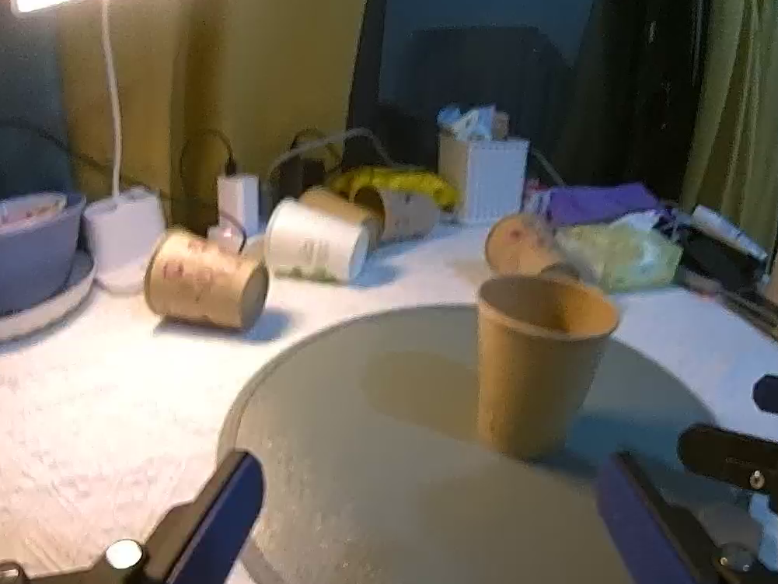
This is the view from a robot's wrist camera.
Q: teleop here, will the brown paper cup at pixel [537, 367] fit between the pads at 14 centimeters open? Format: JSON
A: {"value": true}
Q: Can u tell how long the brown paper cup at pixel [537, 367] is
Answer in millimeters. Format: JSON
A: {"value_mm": 100}
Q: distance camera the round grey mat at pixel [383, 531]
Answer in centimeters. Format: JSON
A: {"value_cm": 20.1}
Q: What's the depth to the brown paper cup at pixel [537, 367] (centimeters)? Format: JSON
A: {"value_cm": 21.1}
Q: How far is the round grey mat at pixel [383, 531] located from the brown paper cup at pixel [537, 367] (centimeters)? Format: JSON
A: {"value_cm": 10.2}
